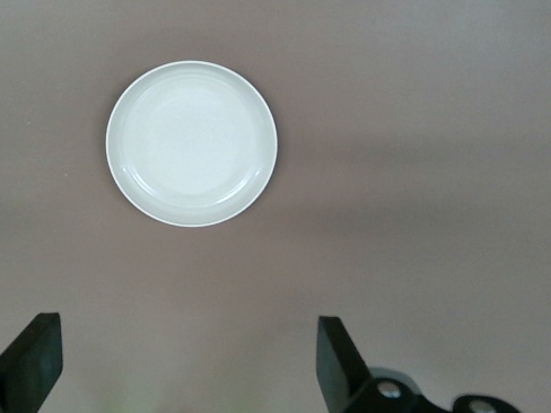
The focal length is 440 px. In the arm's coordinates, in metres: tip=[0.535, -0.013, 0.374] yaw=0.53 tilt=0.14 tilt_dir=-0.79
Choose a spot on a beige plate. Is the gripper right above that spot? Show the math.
Beige plate: pixel (190, 142)
Going straight down, the gripper lands at: (198, 140)
Offset right in the image ≈ -0.010 m
Offset up in the image ≈ -0.003 m
Image right, in the arm's axes = (cos(yaw), sin(yaw)) = (cos(0.53), sin(0.53)) = (0.863, 0.506)
Image up, in the arm's axes = (-sin(yaw), cos(yaw)) = (-0.506, 0.863)
Move = offset right * image right + offset up * image up = -0.010 * (0.863, 0.506) + (-0.003) * (-0.506, 0.863) = (-0.007, -0.008) m
New position = tip + move = (0.535, -0.013) + (-0.007, -0.008) = (0.528, -0.021) m
Distance to move = sqrt((-0.007)^2 + (-0.008)^2) = 0.011 m
Lined up (within 0.02 m)? 0.011 < 0.02, so yes
